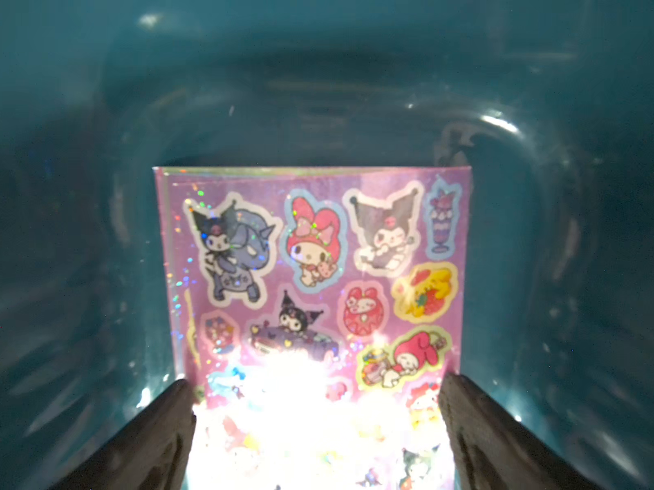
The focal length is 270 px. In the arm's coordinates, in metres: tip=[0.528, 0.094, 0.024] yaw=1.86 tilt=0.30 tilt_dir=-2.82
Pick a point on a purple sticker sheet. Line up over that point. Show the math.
Purple sticker sheet: pixel (314, 262)
Where the gripper would land: (321, 392)
Gap right in the picture ≈ -0.002 m
Gap up in the picture ≈ 0.045 m
Picture right, in the arm's axes = (cos(yaw), sin(yaw)) = (cos(1.86), sin(1.86)) = (-0.285, 0.958)
Picture up, in the arm's axes = (-sin(yaw), cos(yaw)) = (-0.958, -0.285)
Move = gap right × picture right + gap up × picture up = -0.002 × (-0.285, 0.958) + 0.045 × (-0.958, -0.285) = (-0.043, -0.015) m
Target = tip + move = (0.528, 0.094) + (-0.043, -0.015) = (0.485, 0.079) m
Length of the move = √((-0.043)² + (-0.015)²) = 0.046 m
Already lined up (within 0.02 m)? 0.046 ≥ 0.02, so no
